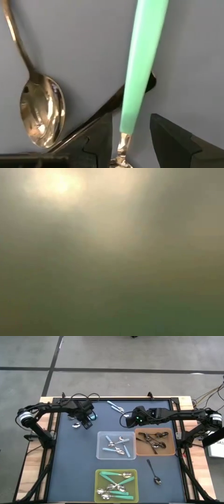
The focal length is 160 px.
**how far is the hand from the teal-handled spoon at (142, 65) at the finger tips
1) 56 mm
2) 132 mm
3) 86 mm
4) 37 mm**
4

